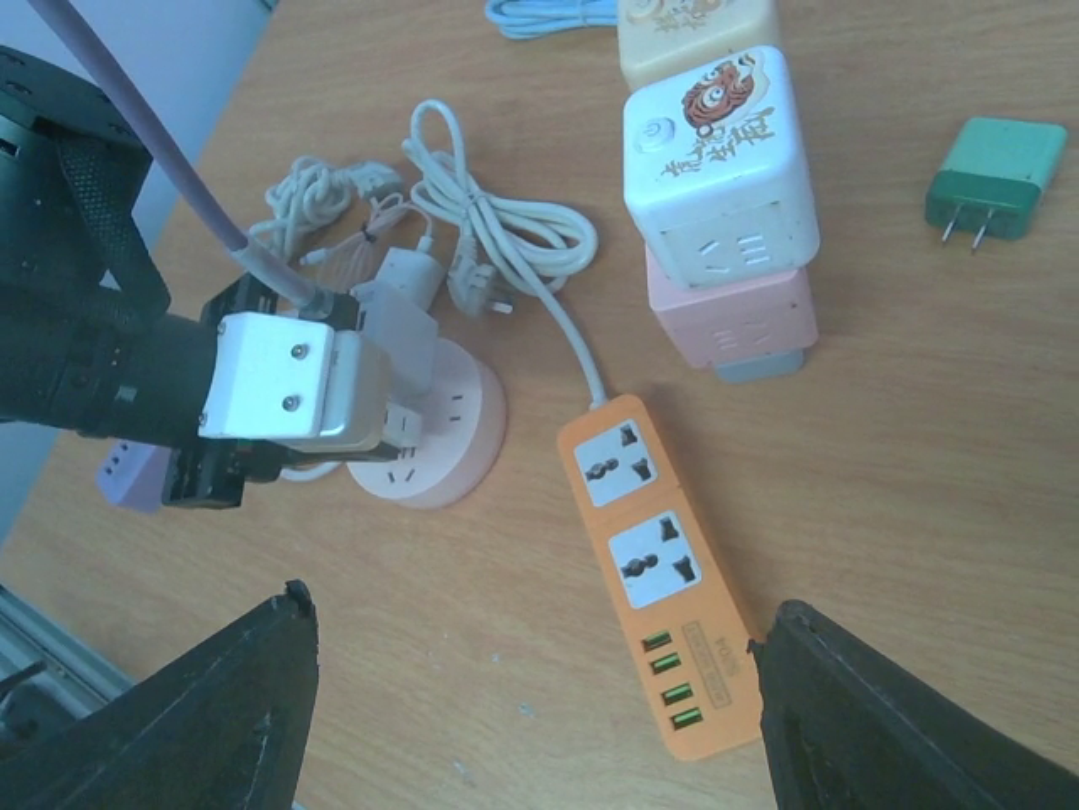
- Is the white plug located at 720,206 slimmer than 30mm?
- No.
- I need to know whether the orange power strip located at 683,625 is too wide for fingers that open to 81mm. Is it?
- No.
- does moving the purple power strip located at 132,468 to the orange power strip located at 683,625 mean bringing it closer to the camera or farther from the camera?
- Closer.
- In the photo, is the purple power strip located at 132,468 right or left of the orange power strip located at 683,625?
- Left.
